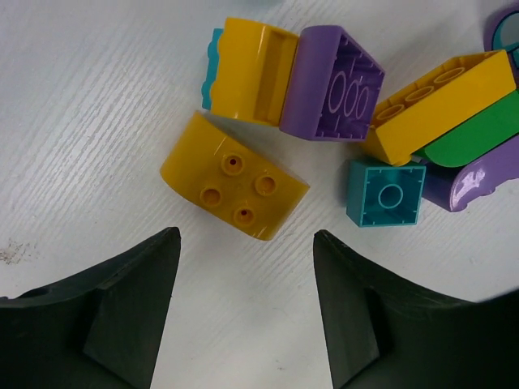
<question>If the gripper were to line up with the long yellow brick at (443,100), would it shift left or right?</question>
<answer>Right</answer>
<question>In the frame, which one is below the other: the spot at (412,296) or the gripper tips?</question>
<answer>The spot at (412,296)</answer>
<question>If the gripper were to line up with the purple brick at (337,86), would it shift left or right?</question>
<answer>Right</answer>
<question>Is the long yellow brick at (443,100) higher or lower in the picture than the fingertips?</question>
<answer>Higher</answer>
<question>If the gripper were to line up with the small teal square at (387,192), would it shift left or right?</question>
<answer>Right</answer>
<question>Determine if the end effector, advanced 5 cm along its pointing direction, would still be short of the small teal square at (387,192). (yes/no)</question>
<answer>No</answer>
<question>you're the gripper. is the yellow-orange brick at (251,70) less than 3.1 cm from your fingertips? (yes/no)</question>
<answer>No</answer>
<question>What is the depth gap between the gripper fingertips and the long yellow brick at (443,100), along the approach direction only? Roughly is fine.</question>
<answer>Roughly 0.04 m</answer>
